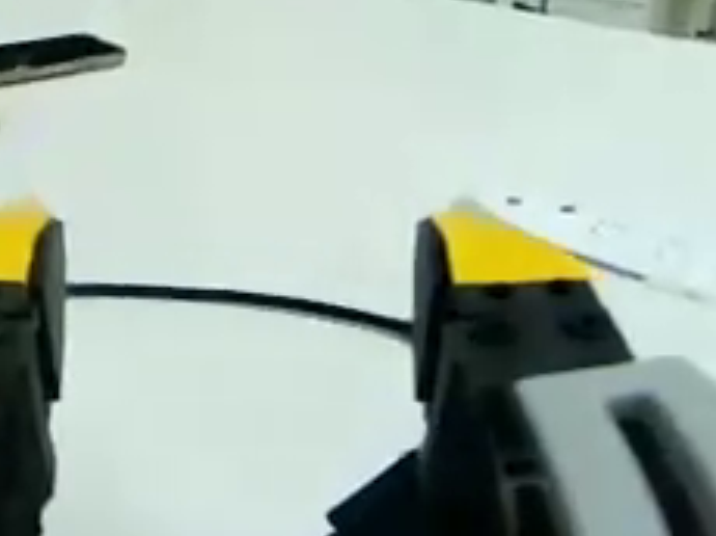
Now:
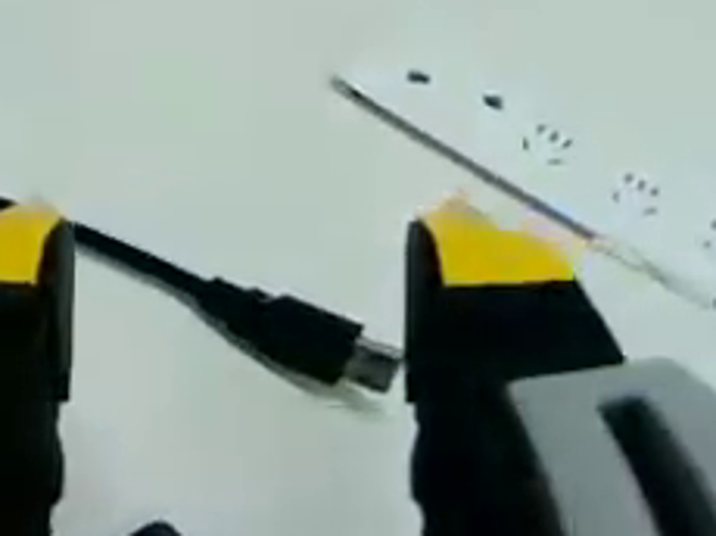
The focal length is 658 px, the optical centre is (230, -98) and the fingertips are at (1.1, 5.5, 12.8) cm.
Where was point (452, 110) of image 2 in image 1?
[536, 218]
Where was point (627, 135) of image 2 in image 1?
[668, 213]
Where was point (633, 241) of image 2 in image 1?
[672, 277]
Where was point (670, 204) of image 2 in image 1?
[702, 250]
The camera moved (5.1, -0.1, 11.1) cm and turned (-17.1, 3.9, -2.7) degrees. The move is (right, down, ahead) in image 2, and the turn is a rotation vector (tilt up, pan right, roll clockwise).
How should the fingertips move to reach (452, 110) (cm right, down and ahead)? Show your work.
In image 1: (536, 218)
Lens distortion: too large to triangulate
Depth ≈ 23.8 cm
Right of the camera ≈ 8.7 cm
Down from the camera ≈ 8.1 cm
Offset = (right, down, depth) - fingertips = (8.7, 8.1, 23.8) - (1.1, 5.5, 12.8) = (7.6, 2.6, 11.0) cm
If I closed now, would that point be between the fingertips? no
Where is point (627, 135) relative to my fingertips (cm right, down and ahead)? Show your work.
In image 1: (668, 213)
Lens distortion: too large to triangulate
Depth ≈ 22.9 cm
Right of the camera ≈ 16.8 cm
Down from the camera ≈ 9.9 cm
Offset = (right, down, depth) - fingertips = (16.8, 9.9, 22.9) - (1.1, 5.5, 12.8) = (15.7, 4.4, 10.1) cm
If I closed now, would that point be between the fingertips? no
